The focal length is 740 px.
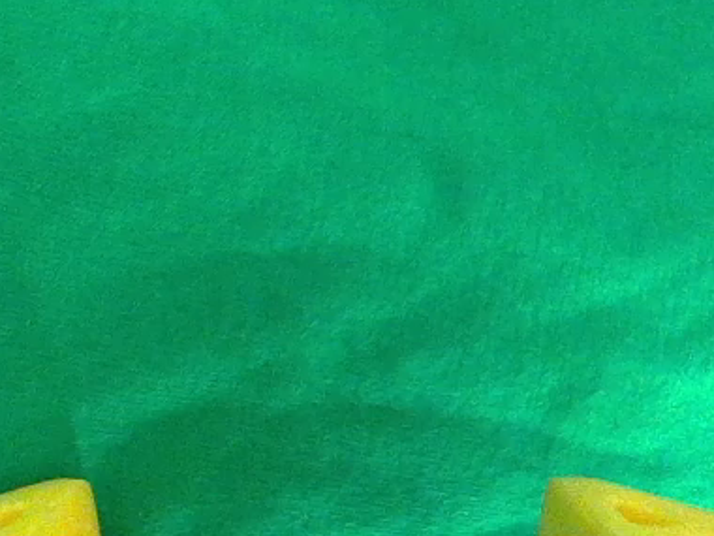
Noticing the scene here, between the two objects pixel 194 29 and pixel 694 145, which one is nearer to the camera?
pixel 194 29

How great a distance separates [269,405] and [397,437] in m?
0.02

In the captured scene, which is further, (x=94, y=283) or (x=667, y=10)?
(x=667, y=10)

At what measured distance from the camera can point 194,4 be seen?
0.09 metres

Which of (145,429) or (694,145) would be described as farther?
(694,145)

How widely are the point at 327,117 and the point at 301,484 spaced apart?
0.05 m

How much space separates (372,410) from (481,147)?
0.04m

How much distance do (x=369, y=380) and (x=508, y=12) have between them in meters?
0.06

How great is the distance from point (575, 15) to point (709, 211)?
0.04m

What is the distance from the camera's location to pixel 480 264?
0.354 ft

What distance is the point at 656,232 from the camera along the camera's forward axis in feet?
0.38

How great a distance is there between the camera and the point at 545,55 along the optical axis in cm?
10.8

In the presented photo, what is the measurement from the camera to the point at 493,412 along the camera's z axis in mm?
111

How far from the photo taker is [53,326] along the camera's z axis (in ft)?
0.29

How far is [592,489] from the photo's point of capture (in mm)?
86

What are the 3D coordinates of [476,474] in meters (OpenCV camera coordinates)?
(0.017, 0.030, 0.111)

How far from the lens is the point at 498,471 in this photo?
112mm

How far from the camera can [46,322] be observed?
0.09 m

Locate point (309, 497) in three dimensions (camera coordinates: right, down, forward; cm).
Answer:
(-0.7, 3.2, 10.3)

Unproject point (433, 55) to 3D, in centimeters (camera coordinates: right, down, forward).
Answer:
(1.1, -3.0, 10.3)

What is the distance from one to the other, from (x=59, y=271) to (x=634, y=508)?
0.07 m
